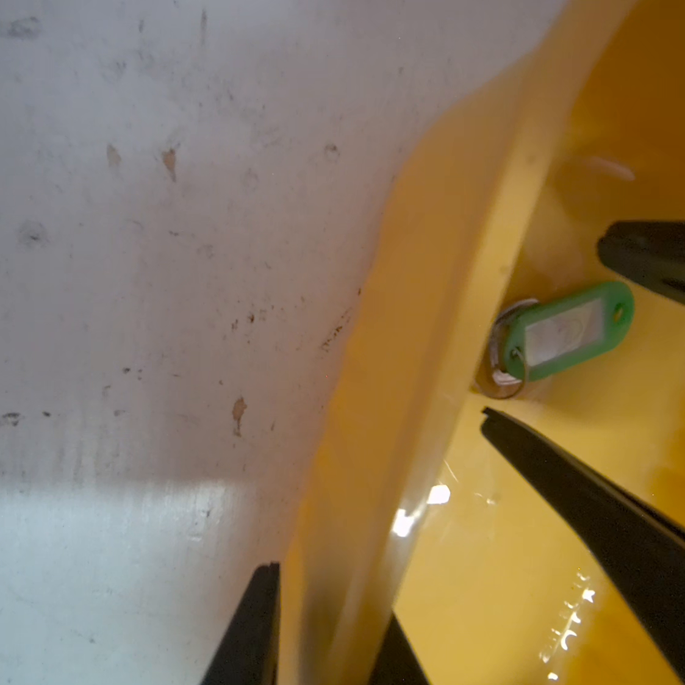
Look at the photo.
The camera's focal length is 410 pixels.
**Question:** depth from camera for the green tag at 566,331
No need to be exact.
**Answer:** 12 cm

